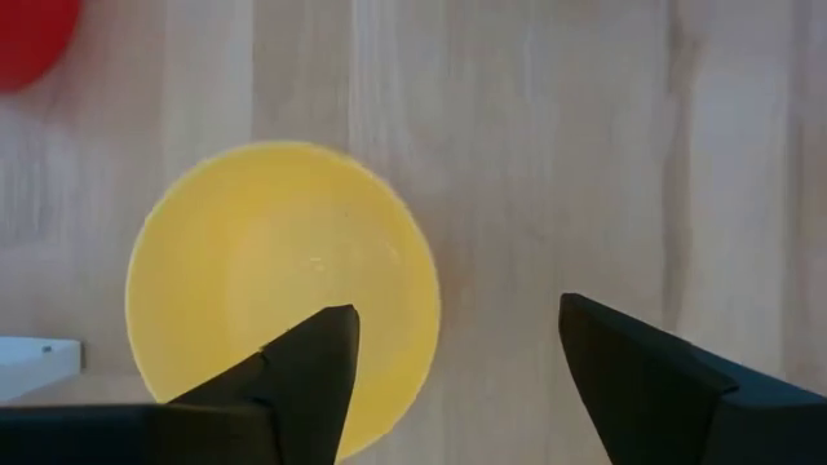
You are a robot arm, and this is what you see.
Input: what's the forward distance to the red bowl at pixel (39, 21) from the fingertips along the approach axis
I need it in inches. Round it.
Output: Roughly 5 in ahead of the tips.
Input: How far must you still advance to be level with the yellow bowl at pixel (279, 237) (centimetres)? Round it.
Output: Roughly 8 cm ahead of the tips.
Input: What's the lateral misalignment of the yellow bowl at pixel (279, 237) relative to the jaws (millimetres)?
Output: Close to 74 mm to the left.
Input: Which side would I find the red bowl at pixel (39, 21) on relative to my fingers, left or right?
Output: Left, judging by the image.
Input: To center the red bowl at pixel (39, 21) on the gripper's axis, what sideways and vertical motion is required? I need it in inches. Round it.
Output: Move the gripper 7 in to the left and 3 in up.
